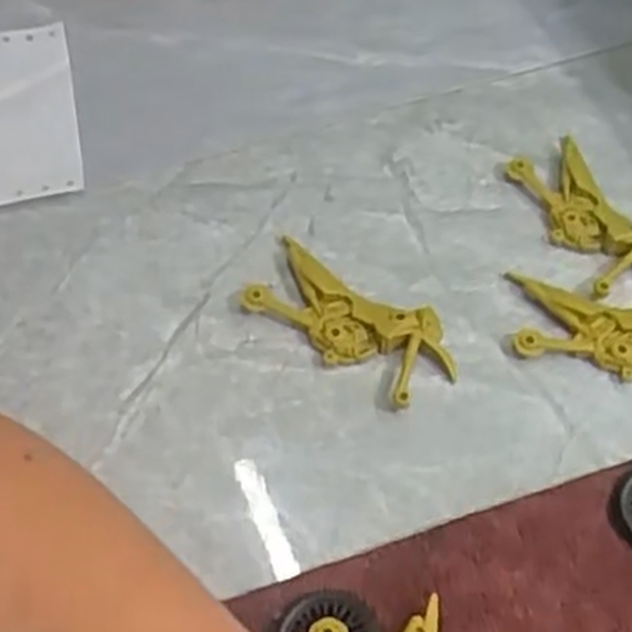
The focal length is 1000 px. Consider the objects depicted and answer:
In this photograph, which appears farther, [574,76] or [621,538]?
[574,76]

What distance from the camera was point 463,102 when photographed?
55.5 cm

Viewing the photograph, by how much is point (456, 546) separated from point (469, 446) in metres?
0.050

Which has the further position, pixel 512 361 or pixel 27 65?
pixel 27 65

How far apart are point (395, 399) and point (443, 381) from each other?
0.095 feet

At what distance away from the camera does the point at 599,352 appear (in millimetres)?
453

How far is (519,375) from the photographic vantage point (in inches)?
17.74

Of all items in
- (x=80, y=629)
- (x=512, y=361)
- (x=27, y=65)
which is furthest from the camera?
(x=27, y=65)

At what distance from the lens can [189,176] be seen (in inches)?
20.51

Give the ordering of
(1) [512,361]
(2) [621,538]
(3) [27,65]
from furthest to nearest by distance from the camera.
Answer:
(3) [27,65], (1) [512,361], (2) [621,538]

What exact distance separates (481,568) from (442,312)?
129 millimetres

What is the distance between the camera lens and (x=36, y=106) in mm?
539

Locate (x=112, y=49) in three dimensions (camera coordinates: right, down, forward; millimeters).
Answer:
(-118, -154, 578)

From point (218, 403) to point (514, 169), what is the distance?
20.2 centimetres

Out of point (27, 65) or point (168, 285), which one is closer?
point (168, 285)

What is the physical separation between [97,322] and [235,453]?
9.4 cm

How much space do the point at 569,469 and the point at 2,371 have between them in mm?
249

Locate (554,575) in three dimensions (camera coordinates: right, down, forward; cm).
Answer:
(9.2, 10.1, 39.0)

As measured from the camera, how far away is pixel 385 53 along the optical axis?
0.580 m

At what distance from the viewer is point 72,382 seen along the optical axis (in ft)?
1.452

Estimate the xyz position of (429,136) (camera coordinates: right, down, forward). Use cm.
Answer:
(6.1, -9.7, 53.6)

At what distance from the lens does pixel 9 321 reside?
46.2 centimetres

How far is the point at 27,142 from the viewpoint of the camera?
52.2 cm
